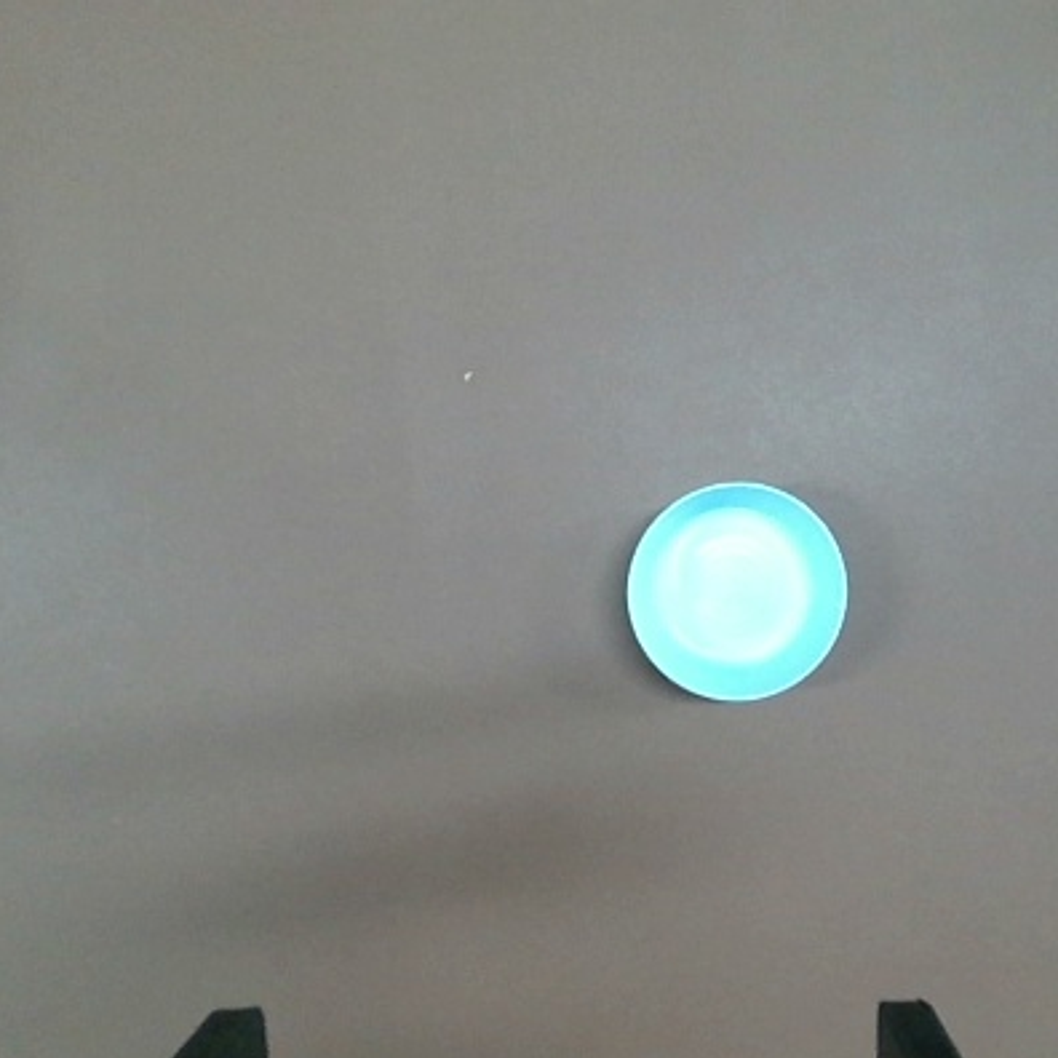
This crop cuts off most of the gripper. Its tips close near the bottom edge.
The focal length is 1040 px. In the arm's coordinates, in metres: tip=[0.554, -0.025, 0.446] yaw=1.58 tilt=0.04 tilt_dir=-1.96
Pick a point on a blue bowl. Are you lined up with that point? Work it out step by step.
Blue bowl: at (738, 597)
Going straight down, the gripper lands at: (648, 671)
Gap right in the picture ≈ 0.052 m
Gap up in the picture ≈ 0.044 m
Picture right, in the arm's axes = (cos(yaw), sin(yaw)) = (cos(1.58), sin(1.58)) = (-0.009, 1.000)
Picture up, in the arm's axes = (-sin(yaw), cos(yaw)) = (-1.000, -0.009)
Move = gap right × picture right + gap up × picture up = 0.052 × (-0.009, 1.000) + 0.044 × (-1.000, -0.009) = (-0.044, 0.052) m
Target = tip + move = (0.554, -0.025) + (-0.044, 0.052) = (0.510, 0.027) m
Length of the move = √((-0.044)² + 0.052²) = 0.068 m
Lined up (within 0.02 m)? 0.068 ≥ 0.02, so no
